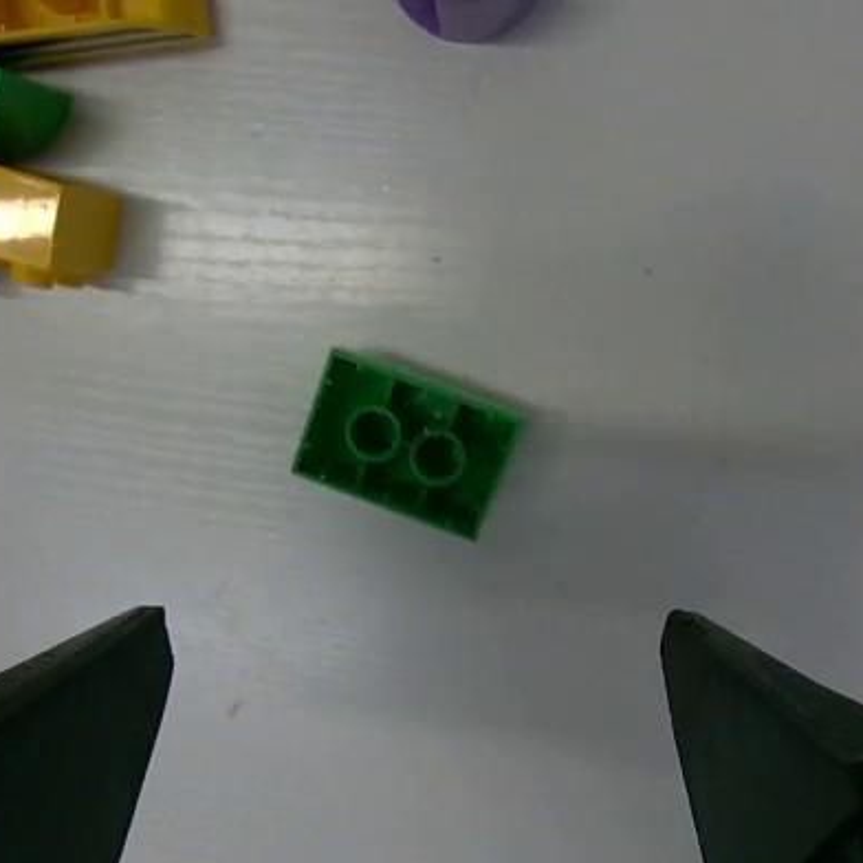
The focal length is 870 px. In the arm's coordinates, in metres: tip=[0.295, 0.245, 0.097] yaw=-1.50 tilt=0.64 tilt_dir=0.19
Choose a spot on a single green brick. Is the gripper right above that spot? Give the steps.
Single green brick: at (408, 441)
Going straight down, the gripper lands at: (445, 542)
Offset right in the image ~ -0.009 m
Offset up in the image ~ 0.024 m
Image right, in the arm's axes = (cos(yaw), sin(yaw)) = (cos(-1.50), sin(-1.50)) = (0.071, -0.997)
Image up, in the arm's axes = (-sin(yaw), cos(yaw)) = (0.997, 0.071)
Move = offset right * image right + offset up * image up = -0.009 * (0.071, -0.997) + 0.024 * (0.997, 0.071) = (0.023, 0.011) m
Goal = tip + move = (0.295, 0.245) + (0.023, 0.011) = (0.318, 0.256) m
Length of the move = sqrt(0.023**2 + 0.011**2) = 0.025 m
Lined up (within 0.02 m)? 0.025 >= 0.02, so no
